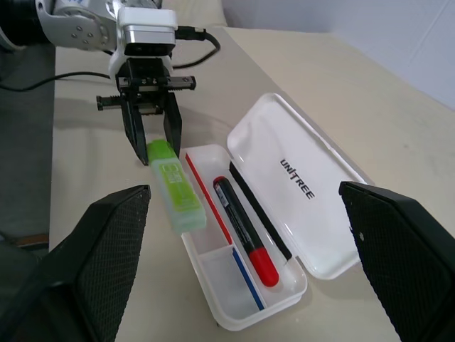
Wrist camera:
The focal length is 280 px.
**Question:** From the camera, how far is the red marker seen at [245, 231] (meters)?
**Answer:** 0.279

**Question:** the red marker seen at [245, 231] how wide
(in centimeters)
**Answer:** 1.8

